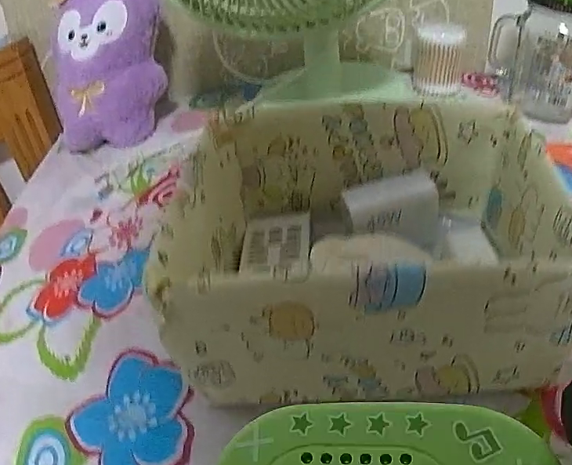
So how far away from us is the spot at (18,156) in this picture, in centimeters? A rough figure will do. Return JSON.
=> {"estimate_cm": 59}
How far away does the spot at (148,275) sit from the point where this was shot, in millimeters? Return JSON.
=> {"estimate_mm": 195}
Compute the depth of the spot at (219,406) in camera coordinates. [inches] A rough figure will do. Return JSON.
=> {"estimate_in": 10}
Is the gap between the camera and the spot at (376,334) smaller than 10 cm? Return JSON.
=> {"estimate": false}
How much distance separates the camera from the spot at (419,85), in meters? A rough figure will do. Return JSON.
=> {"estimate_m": 0.52}
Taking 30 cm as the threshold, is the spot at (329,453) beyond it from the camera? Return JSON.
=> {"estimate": false}
